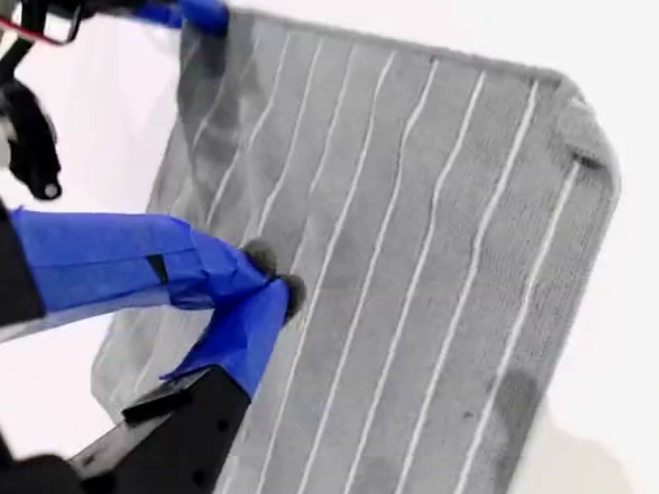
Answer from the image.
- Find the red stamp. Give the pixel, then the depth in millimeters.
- There isn't a red stamp in this view.
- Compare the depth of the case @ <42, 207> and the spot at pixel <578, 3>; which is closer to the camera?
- No case in view, so I can't say.
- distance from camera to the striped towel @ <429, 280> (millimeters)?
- The striped towel @ <429, 280> has a depth from the camera of 248mm.
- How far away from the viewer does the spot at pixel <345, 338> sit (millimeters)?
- The spot at pixel <345, 338> sits 280mm from the camera.
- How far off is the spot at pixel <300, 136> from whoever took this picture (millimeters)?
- The image puts the spot at pixel <300, 136> at a depth of 301mm.
